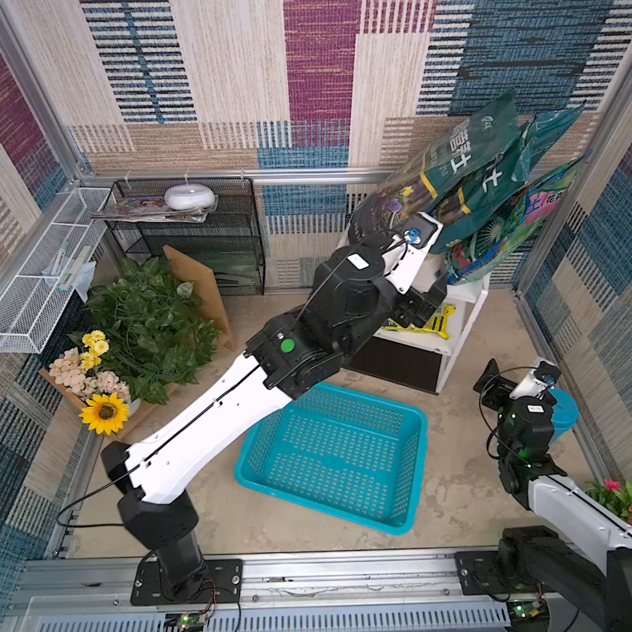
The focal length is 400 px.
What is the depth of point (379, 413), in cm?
89.4
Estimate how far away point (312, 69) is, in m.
0.789
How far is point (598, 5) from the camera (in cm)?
72.3
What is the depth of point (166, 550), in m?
0.478
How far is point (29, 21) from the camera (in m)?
0.722
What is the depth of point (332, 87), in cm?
81.7
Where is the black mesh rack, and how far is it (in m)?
(229, 242), 1.129 m
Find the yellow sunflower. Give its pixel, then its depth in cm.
(104, 414), 71.2 cm
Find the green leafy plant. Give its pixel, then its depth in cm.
(142, 314), 83.8 cm
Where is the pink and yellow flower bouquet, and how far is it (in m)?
(78, 369), 0.756 m
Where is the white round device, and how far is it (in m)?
(188, 196), 0.878 m
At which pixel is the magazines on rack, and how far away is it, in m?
(148, 208), 0.927 m
